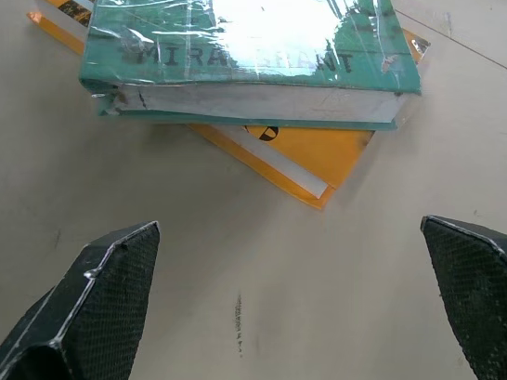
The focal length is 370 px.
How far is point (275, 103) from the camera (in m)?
0.192
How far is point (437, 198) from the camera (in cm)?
21.6
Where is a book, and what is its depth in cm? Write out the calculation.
Pixel: (244, 33)
Edges: (84, 49), (409, 49)
Apparent span = 409 - 84 = 325 px
True span ≈ 17.3 cm
Depth = focal length × true span / apparent span = 370 × 17.3 / 325 = 19.7 cm
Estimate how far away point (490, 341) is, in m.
0.072
